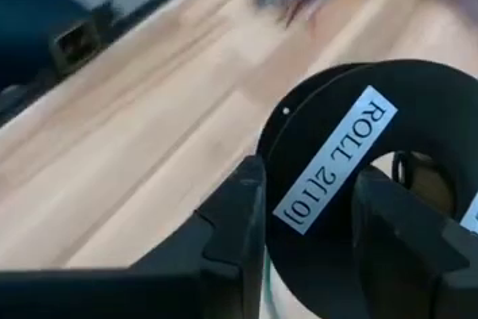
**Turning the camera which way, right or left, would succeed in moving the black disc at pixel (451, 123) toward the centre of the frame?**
right

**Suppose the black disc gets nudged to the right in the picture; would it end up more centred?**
no

